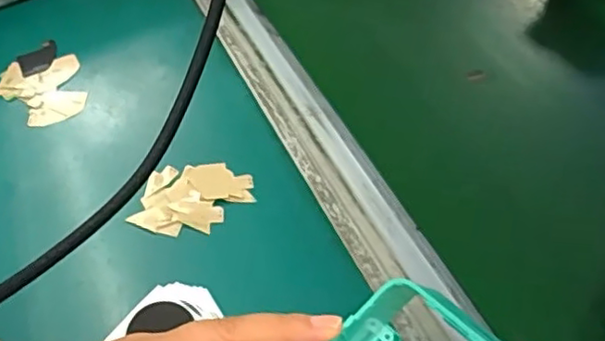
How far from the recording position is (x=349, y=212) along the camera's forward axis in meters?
0.38

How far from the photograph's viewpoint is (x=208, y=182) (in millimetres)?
386

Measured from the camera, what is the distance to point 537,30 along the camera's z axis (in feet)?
1.66

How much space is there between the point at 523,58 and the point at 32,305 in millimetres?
381

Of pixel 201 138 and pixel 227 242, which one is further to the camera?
pixel 201 138

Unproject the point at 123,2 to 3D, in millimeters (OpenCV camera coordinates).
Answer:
(-156, -145, 527)

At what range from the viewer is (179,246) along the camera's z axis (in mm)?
365

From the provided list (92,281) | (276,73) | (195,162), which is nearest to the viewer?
(92,281)

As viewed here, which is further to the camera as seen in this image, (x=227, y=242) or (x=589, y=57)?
(x=589, y=57)

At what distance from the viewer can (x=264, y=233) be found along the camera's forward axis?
0.37 meters

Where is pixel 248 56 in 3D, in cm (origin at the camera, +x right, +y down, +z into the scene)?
(-4.2, -8.6, 47.0)

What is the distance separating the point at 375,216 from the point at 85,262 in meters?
0.17

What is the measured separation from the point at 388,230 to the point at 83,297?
179 millimetres

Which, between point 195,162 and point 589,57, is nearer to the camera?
point 195,162

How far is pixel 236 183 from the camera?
385 mm

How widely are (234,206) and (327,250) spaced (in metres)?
0.06

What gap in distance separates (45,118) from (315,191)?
0.20 metres

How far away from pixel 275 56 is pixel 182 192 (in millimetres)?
140

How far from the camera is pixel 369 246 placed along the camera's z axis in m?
0.36

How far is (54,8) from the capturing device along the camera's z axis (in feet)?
1.69

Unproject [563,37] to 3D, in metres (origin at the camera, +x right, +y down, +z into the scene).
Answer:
(0.193, -0.101, 0.496)

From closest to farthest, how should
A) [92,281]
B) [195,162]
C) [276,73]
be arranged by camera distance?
[92,281], [195,162], [276,73]

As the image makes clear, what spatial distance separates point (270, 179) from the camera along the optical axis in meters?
0.39
